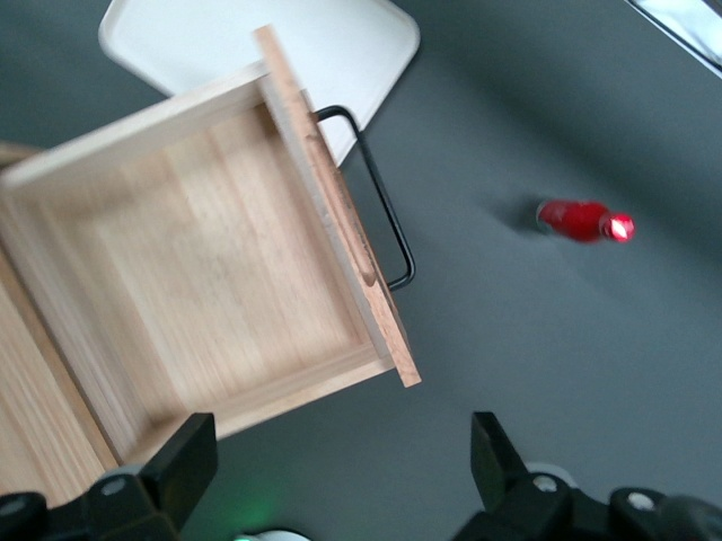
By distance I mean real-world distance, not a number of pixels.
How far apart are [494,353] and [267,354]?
0.373 meters

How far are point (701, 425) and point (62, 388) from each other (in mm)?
860

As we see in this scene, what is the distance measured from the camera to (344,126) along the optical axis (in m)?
0.613

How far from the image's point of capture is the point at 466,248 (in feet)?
2.114

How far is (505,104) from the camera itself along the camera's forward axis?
1.984 ft

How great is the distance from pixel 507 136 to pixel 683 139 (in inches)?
9.73

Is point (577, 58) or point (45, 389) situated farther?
point (577, 58)

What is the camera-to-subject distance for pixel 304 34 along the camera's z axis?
0.593 m

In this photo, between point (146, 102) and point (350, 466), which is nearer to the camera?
point (146, 102)

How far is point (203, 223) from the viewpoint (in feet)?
1.440

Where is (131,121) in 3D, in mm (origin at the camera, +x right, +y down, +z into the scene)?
(-198, -126, 363)

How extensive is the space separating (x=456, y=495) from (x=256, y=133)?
0.643 metres

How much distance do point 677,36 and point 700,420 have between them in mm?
575

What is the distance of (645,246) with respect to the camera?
2.088 feet

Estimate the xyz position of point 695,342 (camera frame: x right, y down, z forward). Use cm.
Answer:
(50.5, 11.0, 66.1)

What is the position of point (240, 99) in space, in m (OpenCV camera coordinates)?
(-0.112, -0.153, 0.387)

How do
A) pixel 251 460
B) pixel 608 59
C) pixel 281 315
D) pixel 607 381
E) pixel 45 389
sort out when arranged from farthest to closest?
pixel 251 460 > pixel 607 381 > pixel 608 59 > pixel 281 315 > pixel 45 389

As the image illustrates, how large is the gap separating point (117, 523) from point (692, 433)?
0.857 metres

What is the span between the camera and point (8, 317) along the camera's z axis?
0.325m

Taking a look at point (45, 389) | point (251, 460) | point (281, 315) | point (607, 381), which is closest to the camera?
point (45, 389)

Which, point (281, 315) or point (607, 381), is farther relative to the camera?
point (607, 381)

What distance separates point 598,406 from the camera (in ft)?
2.245

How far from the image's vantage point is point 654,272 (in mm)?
643
